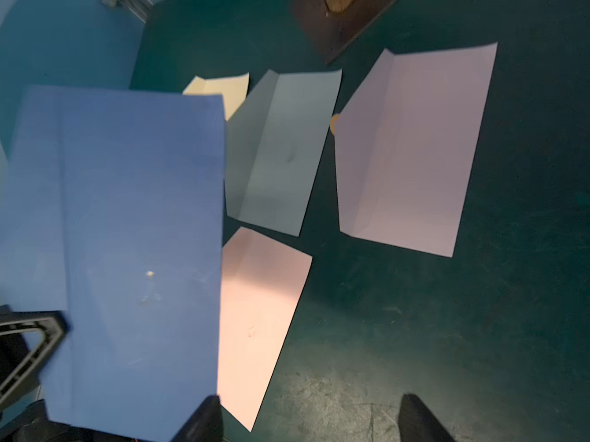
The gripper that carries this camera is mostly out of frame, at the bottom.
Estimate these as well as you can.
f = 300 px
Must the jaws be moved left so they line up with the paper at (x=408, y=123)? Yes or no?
No.

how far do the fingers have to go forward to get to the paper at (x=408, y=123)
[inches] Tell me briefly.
About 12.2 in.

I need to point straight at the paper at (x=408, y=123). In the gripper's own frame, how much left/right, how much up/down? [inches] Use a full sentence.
The gripper should go 4.7 in to the right and 2.1 in up.

